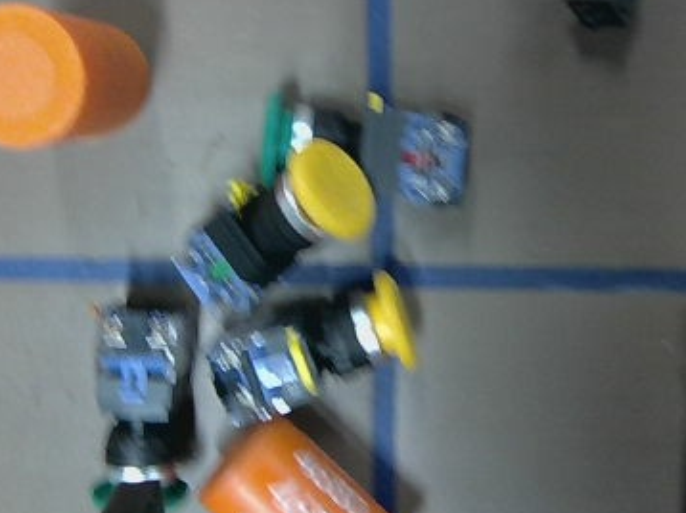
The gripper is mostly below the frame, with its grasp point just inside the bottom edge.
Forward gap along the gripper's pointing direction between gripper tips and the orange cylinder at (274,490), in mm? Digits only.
166
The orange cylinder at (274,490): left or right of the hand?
left
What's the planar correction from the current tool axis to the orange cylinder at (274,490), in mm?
left: 46, then down: 80
